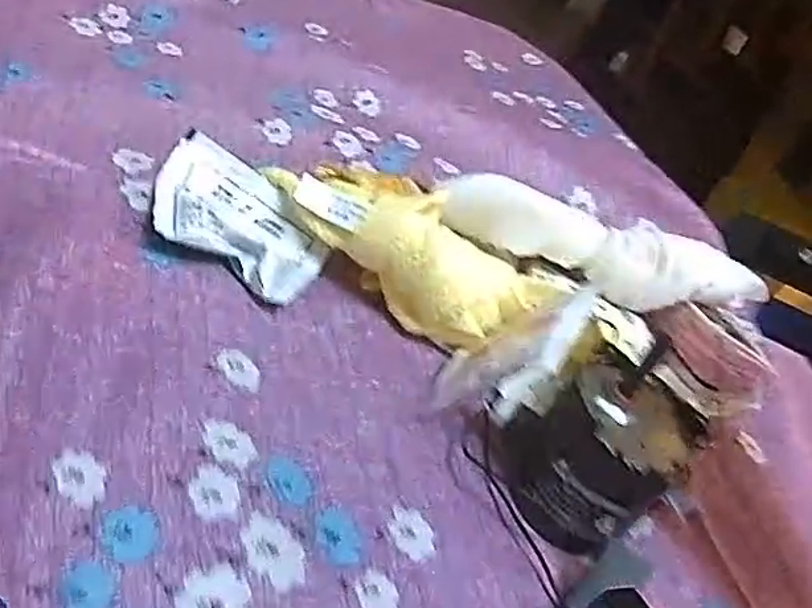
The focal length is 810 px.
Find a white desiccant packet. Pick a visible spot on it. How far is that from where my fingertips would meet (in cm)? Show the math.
Where the fingertips would meet: at (290, 580), depth ~ 13.1 cm
White desiccant packet: at (214, 206), depth ~ 35.1 cm
Forward = object depth - fingertip depth = 35.1 - 13.1 = 22.0 cm
Right of the fingertips ~ -3.3 cm
Down from the fingertips ~ -10.6 cm
Distance = sqrt(forward**2 + right**2 + down**2) = sqrt(22.0**2 + (-3.3)**2 + (-10.6)**2) = 24.6 cm
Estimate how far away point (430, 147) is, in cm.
52.5
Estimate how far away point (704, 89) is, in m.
2.826
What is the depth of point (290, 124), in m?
0.474
